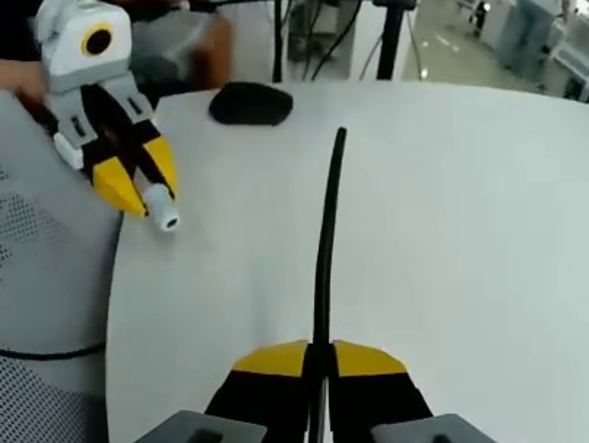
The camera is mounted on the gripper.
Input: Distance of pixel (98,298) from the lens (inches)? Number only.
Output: 8.5
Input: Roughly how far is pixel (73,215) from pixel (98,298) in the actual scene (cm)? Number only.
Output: 7.2
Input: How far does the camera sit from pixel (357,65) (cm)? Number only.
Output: 161.8
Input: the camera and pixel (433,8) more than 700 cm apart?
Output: No
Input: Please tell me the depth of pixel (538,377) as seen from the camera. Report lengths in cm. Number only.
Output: 16.0
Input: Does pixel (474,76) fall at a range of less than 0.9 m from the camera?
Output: No
